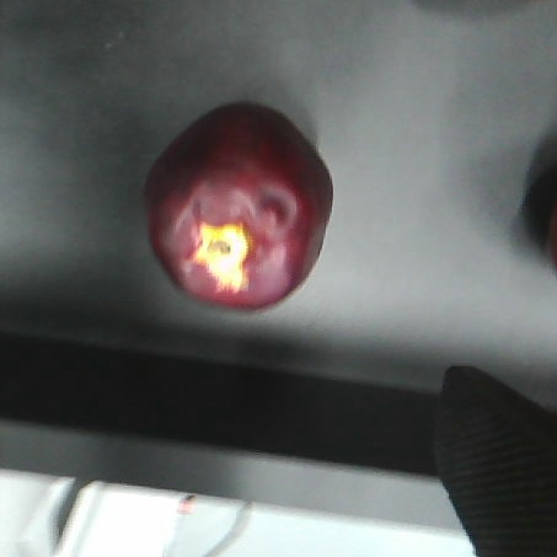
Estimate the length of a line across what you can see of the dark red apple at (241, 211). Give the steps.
Real size ≈ 7.1 cm
Endpoints: (177, 138), (302, 281)
Size in the image = √((302 - 177)² + (281 - 138)²) = 190 px
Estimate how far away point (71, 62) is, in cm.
27.5
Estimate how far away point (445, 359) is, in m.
0.301
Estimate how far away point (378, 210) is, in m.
0.283
